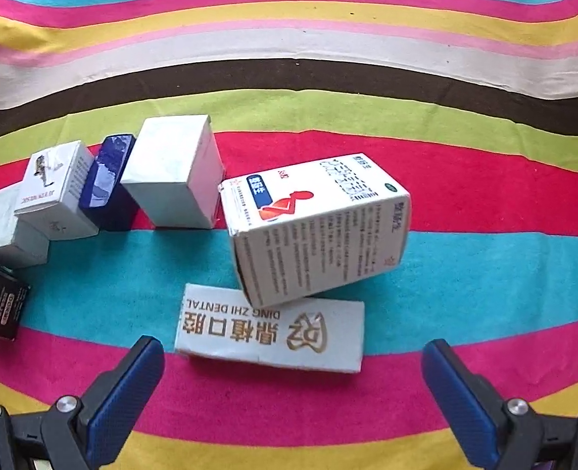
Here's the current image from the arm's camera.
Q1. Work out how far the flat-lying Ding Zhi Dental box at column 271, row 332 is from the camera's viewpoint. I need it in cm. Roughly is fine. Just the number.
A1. 12

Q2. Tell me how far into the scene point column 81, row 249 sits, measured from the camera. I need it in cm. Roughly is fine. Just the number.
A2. 15

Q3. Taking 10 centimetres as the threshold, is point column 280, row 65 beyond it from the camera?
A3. yes

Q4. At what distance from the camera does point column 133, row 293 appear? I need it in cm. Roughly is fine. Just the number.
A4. 14

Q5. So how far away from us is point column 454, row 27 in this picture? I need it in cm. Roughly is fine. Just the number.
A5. 25

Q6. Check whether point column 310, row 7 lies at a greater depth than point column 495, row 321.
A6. yes

